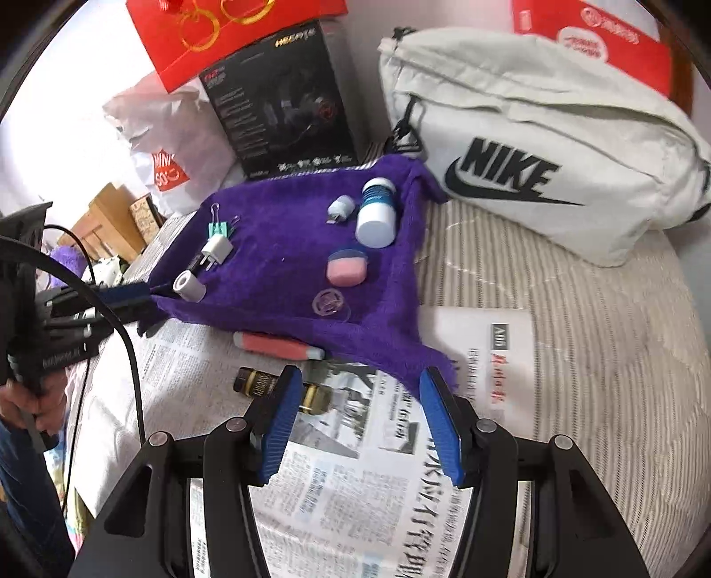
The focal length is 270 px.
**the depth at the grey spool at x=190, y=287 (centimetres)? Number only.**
26.4

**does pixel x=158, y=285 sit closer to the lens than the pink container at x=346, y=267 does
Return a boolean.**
False

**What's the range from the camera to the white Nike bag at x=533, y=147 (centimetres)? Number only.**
16.4

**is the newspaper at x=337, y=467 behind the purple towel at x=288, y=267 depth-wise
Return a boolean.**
False

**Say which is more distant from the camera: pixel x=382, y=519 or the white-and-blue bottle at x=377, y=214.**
white-and-blue bottle at x=377, y=214

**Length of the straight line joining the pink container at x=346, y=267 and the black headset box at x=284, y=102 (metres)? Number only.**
0.275

